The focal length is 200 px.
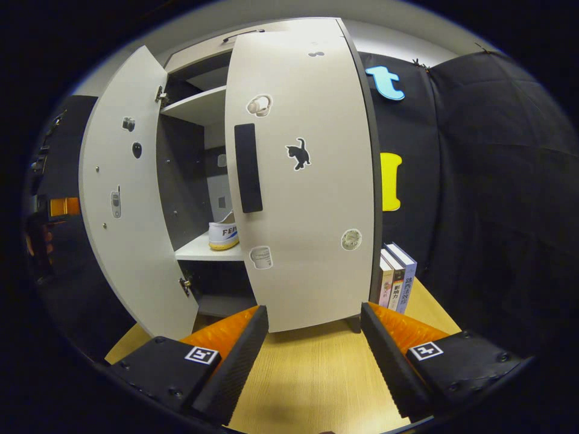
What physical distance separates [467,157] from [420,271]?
0.79 metres

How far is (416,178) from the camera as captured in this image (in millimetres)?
766

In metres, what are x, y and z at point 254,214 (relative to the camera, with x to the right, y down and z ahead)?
(-0.059, -0.005, 0.320)

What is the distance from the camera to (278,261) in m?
0.35

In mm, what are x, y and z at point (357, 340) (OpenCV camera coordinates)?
(185, 401, 418)

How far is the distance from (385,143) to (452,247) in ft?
2.25

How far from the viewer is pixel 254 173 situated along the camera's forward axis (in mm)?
286

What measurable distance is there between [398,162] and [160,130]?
928mm

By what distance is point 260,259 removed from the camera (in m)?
0.34

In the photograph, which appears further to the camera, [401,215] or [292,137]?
[401,215]

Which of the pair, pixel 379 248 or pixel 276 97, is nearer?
pixel 276 97

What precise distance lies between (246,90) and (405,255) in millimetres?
595

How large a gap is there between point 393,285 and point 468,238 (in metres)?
0.57

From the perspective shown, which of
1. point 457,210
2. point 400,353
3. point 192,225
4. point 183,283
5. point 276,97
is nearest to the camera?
point 400,353

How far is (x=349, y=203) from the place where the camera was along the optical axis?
1.080 feet

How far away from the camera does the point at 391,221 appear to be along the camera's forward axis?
0.80 meters

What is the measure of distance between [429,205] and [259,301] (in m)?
0.94

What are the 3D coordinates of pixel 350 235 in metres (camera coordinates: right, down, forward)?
(0.114, 0.040, 0.346)

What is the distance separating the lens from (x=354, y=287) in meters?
0.38

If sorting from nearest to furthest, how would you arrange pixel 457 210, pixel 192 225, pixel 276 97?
pixel 276 97
pixel 192 225
pixel 457 210

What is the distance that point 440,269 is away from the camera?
0.79 m

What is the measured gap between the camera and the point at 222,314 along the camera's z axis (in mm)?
445

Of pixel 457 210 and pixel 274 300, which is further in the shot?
pixel 457 210
